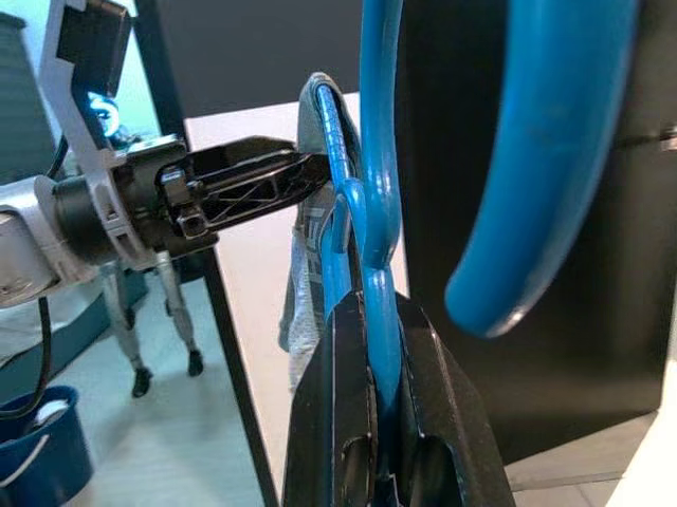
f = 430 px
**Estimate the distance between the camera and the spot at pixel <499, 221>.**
2.6 inches or so.

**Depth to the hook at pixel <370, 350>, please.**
Close to 3.0 inches.

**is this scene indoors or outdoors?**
indoors

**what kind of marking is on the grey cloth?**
large printed lettering

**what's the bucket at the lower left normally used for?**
holding or carrying things like water

